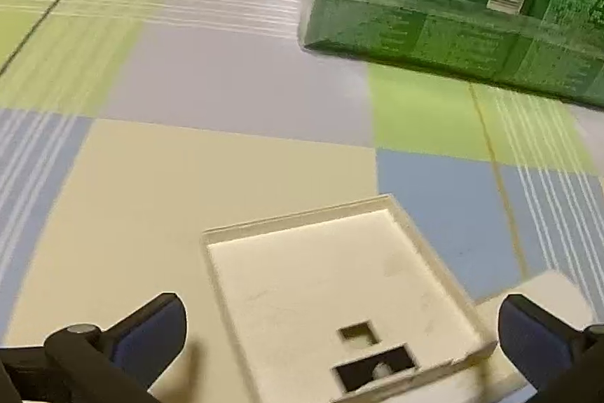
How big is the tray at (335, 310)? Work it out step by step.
Physical size ≈ 8.5 cm
Opposite edges: (232, 338), (442, 261)
Size in the image = sqrt((442 - 232)^2 + (338 - 261)^2) = 224 px
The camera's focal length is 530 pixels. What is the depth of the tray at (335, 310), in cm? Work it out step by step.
Depth = focal length * physical size / size in the image = 530 * 8.5 / 224 = 20.1 cm
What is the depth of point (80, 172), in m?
0.216
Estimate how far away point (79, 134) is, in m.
0.232
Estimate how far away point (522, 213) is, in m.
0.262
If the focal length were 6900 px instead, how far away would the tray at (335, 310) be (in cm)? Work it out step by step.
Depth = focal length * physical size / size in the image = 6900 * 8.5 / 224 = 261.8 cm
